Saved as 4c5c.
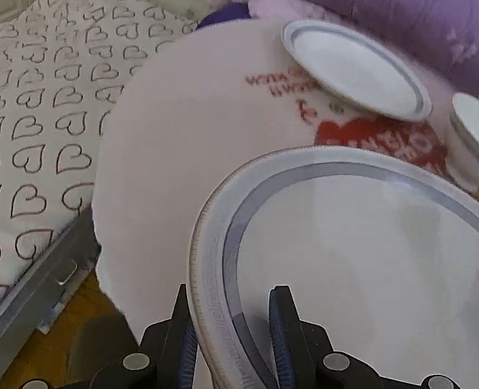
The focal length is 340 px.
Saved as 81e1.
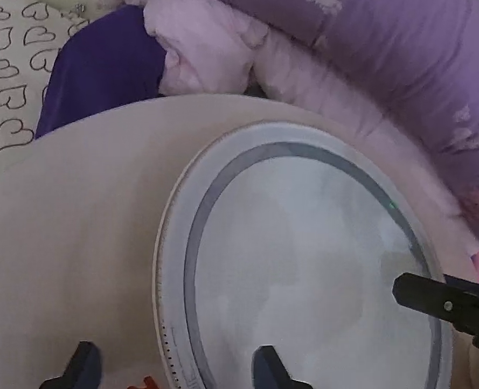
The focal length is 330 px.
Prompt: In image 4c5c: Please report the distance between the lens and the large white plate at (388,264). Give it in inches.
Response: 6.8

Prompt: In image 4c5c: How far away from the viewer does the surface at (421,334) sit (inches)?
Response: 6.0

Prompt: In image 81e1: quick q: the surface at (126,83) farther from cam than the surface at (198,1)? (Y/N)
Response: Y.

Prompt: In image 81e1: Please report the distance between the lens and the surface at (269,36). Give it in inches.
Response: 16.6

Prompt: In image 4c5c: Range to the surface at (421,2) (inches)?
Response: 27.2

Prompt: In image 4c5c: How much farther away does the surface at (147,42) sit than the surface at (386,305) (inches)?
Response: 40.1

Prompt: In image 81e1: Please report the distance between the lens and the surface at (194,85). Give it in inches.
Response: 19.7

